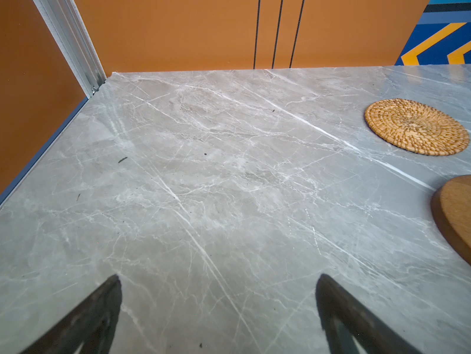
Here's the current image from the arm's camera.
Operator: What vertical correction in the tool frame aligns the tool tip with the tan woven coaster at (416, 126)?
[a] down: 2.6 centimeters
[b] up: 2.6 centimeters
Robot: b
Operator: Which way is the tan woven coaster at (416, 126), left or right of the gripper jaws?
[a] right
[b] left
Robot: a
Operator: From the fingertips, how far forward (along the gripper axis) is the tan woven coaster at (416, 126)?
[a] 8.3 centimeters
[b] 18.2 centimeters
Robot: b
